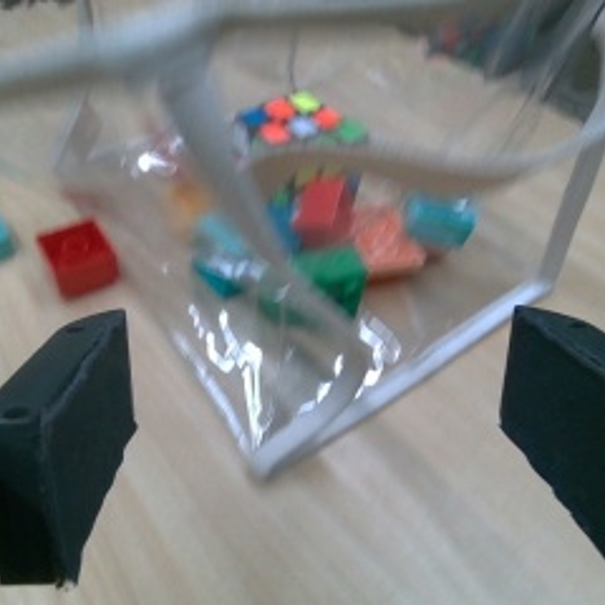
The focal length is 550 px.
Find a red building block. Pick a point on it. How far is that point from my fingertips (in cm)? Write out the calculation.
Where the fingertips would meet: at (314, 334), depth ≈ 11.2 cm
Red building block: at (76, 248), depth ≈ 27.8 cm
Forward = object depth - fingertip depth = 27.8 - 11.2 = 16.6 cm
Right of the fingertips ≈ -10.8 cm
Down from the fingertips ≈ -3.4 cm
Total distance = √(forward² + right² + down²) = √(16.6² + (-10.8)² + (-3.4)²) = 20.1 cm
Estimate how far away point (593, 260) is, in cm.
32.9
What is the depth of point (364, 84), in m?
0.47
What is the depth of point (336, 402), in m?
0.22
